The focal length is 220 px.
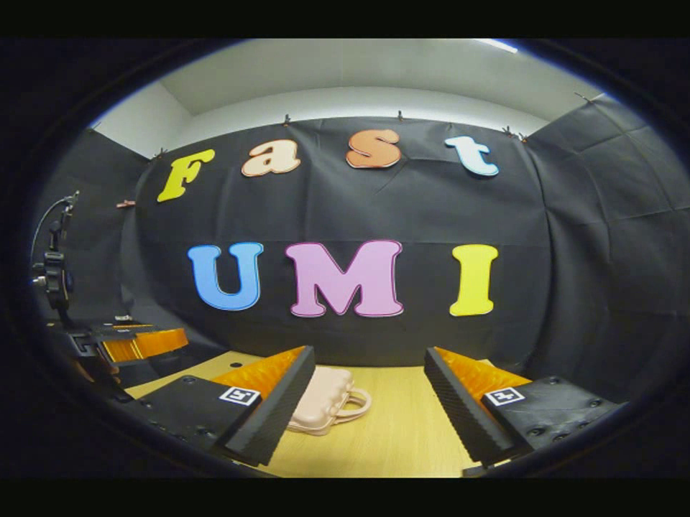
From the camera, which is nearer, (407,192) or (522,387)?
(522,387)

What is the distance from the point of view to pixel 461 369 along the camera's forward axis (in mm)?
91

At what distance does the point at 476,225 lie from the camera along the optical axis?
60.6 cm

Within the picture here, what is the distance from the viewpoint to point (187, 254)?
649mm

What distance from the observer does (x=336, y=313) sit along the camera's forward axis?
66.8 centimetres

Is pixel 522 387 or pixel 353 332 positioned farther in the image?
pixel 353 332

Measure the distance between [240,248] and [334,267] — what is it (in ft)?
1.15

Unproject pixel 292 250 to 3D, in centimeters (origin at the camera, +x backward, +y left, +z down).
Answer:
(-66.5, 16.2, -3.1)

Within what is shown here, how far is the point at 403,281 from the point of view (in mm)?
635

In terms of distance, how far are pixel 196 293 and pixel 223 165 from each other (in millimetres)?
591

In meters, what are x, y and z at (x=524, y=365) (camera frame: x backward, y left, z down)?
(-0.572, -0.787, 0.526)

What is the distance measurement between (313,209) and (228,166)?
0.48m

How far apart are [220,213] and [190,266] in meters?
0.26

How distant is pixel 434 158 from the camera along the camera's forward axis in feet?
2.02

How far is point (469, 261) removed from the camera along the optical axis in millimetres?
609

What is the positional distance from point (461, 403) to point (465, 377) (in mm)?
23

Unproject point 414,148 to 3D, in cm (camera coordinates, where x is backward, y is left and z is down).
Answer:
(-62.2, -22.3, -43.8)

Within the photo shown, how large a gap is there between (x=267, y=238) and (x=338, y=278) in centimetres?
28.4

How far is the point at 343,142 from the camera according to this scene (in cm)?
65.9

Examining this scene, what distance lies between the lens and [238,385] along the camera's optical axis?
0.250ft
